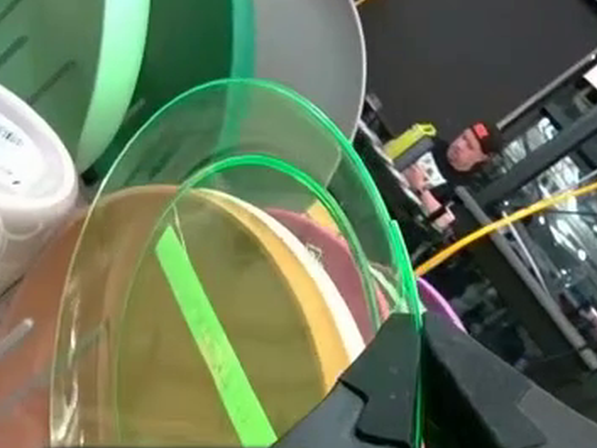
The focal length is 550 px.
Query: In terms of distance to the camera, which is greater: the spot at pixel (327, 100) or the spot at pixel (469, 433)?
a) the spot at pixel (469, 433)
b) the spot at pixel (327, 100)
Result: b
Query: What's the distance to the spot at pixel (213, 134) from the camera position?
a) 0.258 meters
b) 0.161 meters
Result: b
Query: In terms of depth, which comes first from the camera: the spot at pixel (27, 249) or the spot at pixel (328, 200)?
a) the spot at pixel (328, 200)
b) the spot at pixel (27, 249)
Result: a
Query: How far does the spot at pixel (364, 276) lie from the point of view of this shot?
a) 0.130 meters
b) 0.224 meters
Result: a
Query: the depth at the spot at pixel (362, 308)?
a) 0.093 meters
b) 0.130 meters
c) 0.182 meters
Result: b
